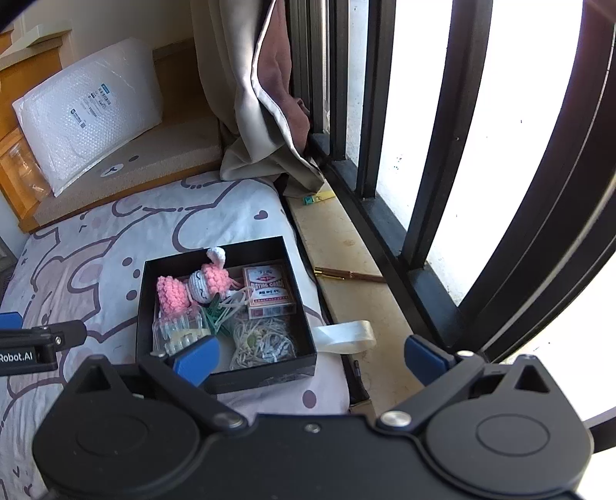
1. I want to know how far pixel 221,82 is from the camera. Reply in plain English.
Pixel 221,82 is at a depth of 58.7 centimeters.
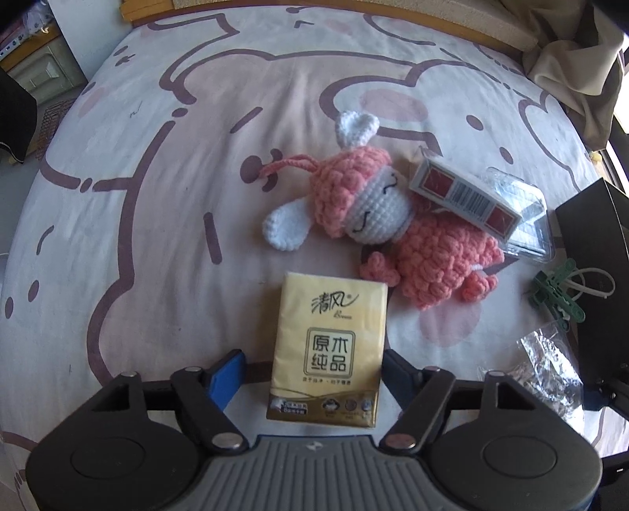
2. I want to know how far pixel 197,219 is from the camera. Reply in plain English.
Pixel 197,219 is at a depth of 17.4 centimeters.
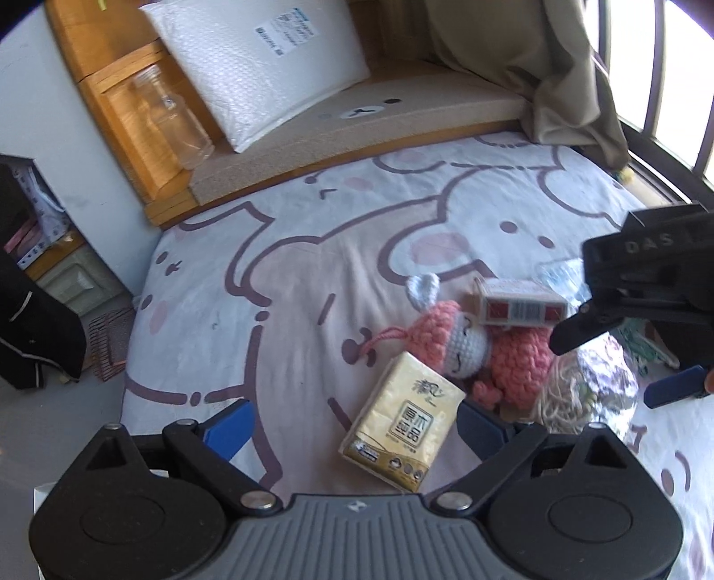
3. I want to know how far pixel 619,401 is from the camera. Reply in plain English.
Pixel 619,401 is at a depth of 16.2 centimeters.
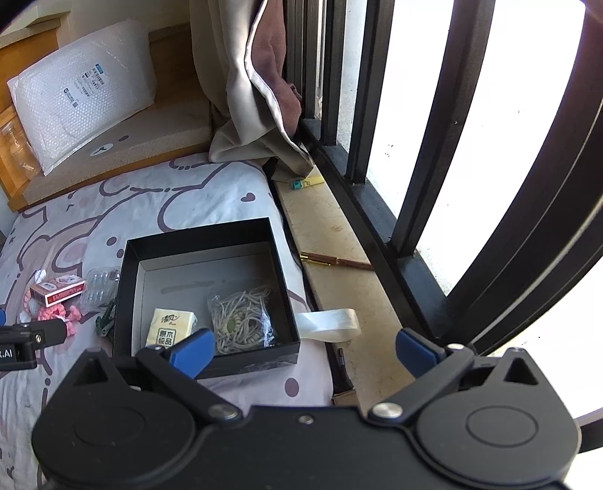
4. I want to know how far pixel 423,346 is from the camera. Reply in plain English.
Pixel 423,346 is at a depth of 9.7 centimeters.
